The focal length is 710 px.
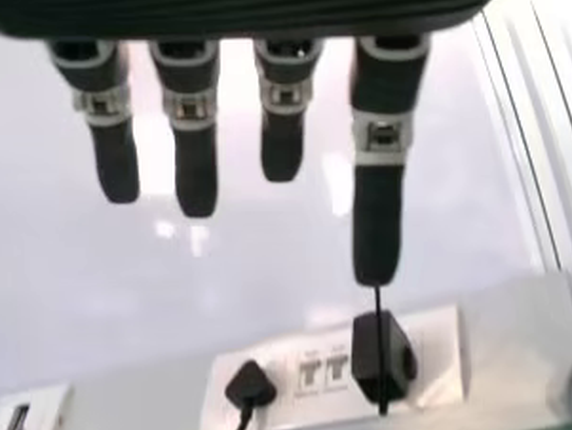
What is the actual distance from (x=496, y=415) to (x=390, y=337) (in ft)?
0.311

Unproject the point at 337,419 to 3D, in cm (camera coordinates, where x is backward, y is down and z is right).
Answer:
(-54.2, 15.8, 4.1)

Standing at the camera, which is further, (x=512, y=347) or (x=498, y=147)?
(x=498, y=147)

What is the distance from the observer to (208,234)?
2.411 feet

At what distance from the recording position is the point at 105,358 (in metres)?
0.785

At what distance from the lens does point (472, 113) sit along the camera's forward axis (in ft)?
2.044

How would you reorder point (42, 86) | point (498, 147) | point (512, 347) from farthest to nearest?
point (42, 86), point (498, 147), point (512, 347)

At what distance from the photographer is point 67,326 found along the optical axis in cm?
81.5

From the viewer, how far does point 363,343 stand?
1.692 ft

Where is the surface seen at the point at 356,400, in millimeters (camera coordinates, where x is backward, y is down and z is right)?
(-546, 144, 56)

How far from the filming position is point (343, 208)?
0.673 metres

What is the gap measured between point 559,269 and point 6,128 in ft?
2.216

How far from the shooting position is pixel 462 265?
24.41 inches

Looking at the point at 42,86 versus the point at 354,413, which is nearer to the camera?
the point at 354,413

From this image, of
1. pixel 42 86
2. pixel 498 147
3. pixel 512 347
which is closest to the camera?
pixel 512 347

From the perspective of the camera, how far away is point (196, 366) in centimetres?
67.9

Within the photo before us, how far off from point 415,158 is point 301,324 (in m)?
0.191

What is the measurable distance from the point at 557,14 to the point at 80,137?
53.4cm

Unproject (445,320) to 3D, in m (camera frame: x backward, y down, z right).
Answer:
(-0.566, 0.084, 0.129)

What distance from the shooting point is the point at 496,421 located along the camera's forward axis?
1.594 feet

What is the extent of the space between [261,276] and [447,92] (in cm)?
25.2

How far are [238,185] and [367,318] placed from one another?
0.815 ft

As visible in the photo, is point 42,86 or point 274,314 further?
point 42,86
